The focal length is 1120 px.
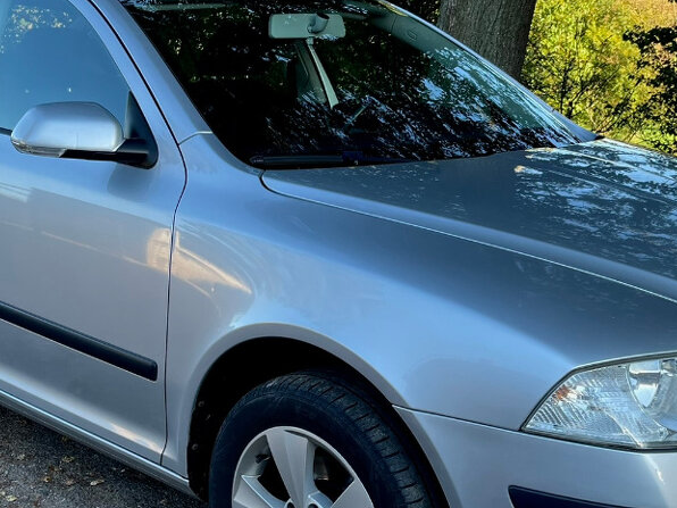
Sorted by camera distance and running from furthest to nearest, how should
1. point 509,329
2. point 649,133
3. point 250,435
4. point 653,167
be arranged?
1. point 649,133
2. point 653,167
3. point 250,435
4. point 509,329

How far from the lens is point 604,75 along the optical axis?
52.9 ft

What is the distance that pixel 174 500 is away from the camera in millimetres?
3697

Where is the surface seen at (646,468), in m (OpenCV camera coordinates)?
(0.59, 0.41, 2.12)

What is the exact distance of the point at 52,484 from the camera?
3792 millimetres

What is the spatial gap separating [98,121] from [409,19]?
1.55m

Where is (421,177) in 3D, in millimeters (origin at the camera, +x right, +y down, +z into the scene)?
(220, -199, 2946)

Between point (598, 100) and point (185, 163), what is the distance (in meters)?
13.9

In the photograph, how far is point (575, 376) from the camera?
2.18 meters

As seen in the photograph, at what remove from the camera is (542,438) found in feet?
7.18

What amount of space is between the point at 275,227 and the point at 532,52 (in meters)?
13.6

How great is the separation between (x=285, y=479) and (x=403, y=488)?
16.3 inches

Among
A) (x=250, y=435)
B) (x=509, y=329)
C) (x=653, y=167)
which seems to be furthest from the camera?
(x=653, y=167)

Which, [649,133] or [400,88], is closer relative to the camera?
[400,88]

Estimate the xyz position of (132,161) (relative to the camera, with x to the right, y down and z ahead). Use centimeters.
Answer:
(-55, -24, 300)

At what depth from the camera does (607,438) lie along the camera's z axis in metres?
2.16

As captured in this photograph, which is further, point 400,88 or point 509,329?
point 400,88

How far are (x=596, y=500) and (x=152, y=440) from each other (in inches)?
53.4

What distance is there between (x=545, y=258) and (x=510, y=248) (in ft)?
0.28

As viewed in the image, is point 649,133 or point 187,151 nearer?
point 187,151

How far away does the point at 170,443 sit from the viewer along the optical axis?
9.84 feet

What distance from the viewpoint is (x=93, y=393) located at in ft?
10.5

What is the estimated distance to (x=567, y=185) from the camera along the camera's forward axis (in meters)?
3.00
